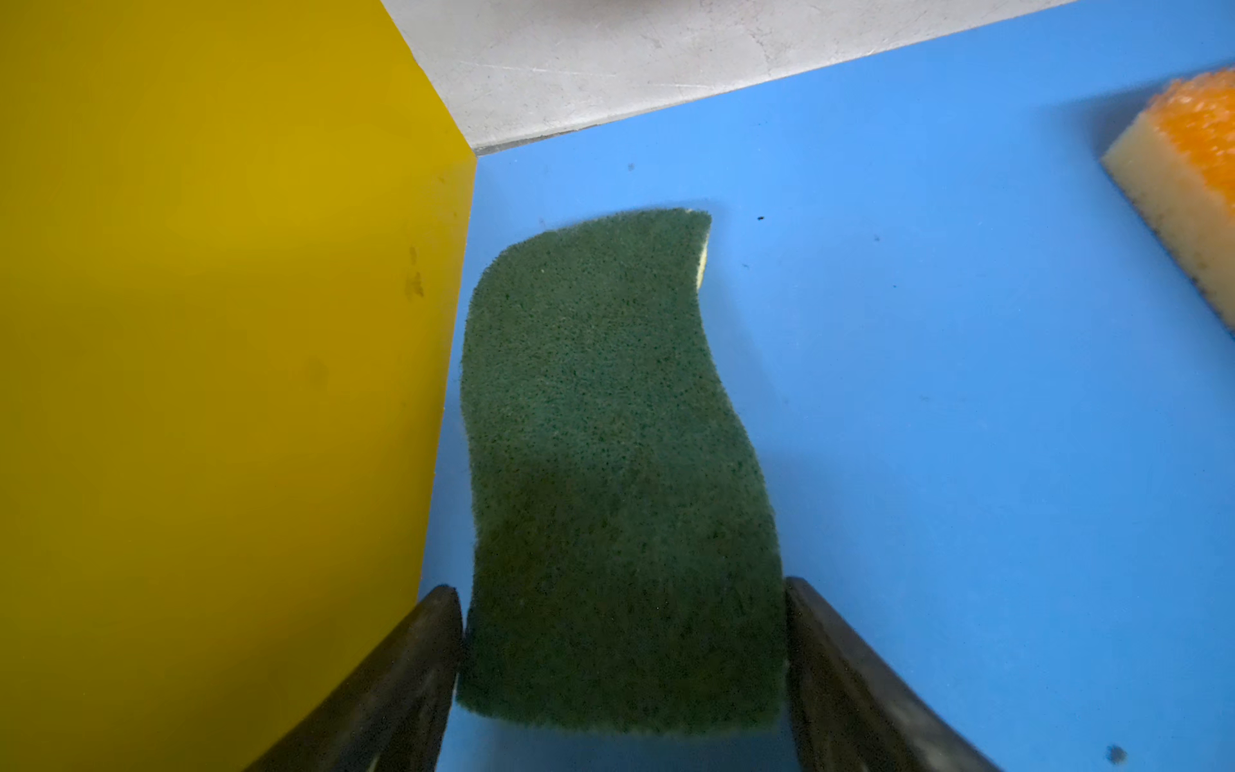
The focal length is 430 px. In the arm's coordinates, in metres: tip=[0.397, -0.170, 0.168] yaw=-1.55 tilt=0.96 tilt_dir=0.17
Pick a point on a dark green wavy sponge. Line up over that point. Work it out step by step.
Dark green wavy sponge: pixel (603, 434)
Going straight down, the gripper lands at: (617, 613)
Offset right in the image ≈ -0.001 m
Offset up in the image ≈ 0.037 m
Image right, in the arm's axes = (cos(yaw), sin(yaw)) = (cos(-1.55), sin(-1.55)) = (0.021, -1.000)
Image up, in the arm's axes = (-sin(yaw), cos(yaw)) = (1.000, 0.021)
Move = offset right × image right + offset up × image up = -0.001 × (0.021, -1.000) + 0.037 × (1.000, 0.021) = (0.037, 0.002) m
New position = tip + move = (0.397, -0.170) + (0.037, 0.002) = (0.434, -0.168) m
Distance to move = √(0.037² + 0.002²) = 0.037 m
Lined up before the move (within 0.02 m)? 0.037 ≥ 0.02, so no
